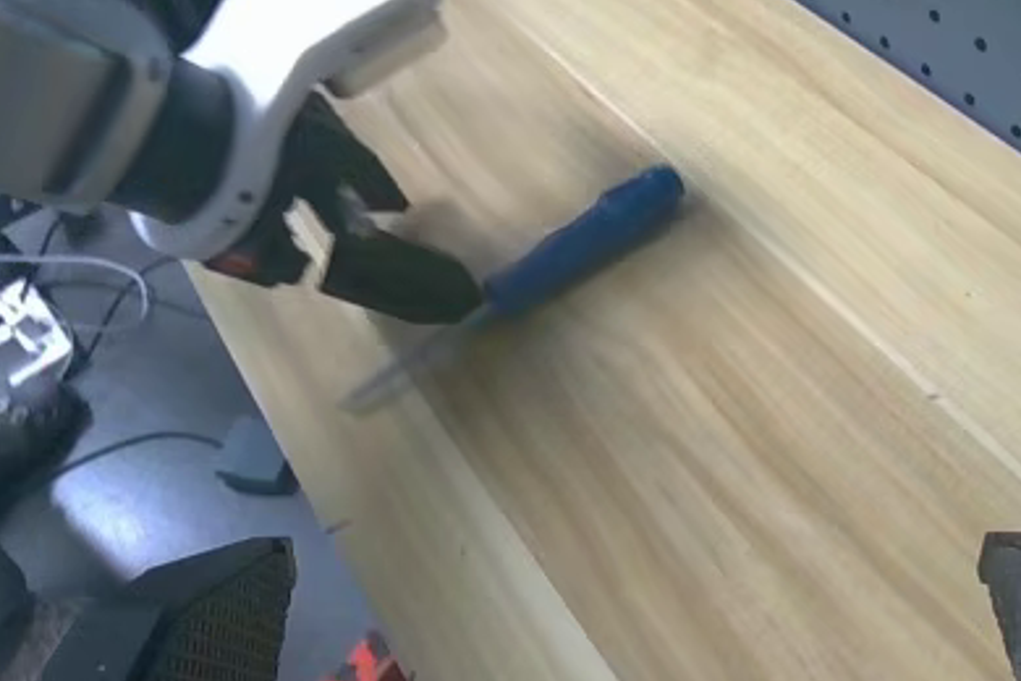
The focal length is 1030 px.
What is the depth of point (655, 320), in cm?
34.2
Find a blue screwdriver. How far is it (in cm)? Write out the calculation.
Location: (640, 208)
Edge pixels: (357, 411), (679, 177)
Apparent size = √((679 - 357)² + (411 - 177)²) = 398 px
Physical size ≈ 14.0 cm
Depth = focal length × physical size / apparent size = 1030 × 14.0 / 398 = 36.2 cm
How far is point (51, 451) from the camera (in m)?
1.131
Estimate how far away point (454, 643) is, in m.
0.292
